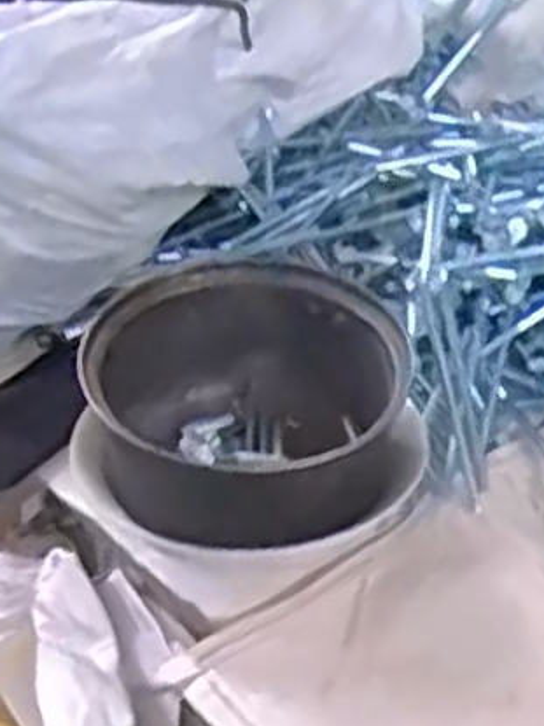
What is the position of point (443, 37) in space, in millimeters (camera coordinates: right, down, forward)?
(136, -257, 985)

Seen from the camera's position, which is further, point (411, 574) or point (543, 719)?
point (411, 574)

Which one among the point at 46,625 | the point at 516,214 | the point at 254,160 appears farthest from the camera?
the point at 254,160

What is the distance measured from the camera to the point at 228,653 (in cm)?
60.0

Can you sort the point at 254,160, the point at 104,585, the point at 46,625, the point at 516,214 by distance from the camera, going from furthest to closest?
1. the point at 254,160
2. the point at 516,214
3. the point at 104,585
4. the point at 46,625

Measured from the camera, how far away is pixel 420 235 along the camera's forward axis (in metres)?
0.793

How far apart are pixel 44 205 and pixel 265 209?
18.1 centimetres

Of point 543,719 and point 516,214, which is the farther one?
point 516,214

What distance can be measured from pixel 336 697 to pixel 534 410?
10.83 inches

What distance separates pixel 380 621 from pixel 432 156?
343 millimetres

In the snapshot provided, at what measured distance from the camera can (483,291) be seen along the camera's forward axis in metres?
0.772

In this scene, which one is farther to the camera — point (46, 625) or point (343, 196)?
point (343, 196)

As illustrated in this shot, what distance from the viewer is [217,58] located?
32.35 inches

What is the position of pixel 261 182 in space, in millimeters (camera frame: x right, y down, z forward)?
(-8, -133, 910)

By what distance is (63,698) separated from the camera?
66.4 centimetres

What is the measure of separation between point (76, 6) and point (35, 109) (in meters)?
0.079

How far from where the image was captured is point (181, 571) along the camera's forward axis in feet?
2.175

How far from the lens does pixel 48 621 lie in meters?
0.642

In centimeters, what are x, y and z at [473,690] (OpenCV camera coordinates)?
(9.9, 16.1, 58.8)

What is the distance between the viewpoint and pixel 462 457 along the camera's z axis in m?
0.714

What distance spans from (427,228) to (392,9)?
0.251 m

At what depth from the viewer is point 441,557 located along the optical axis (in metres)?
0.664

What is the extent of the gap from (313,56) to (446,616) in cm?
45.8
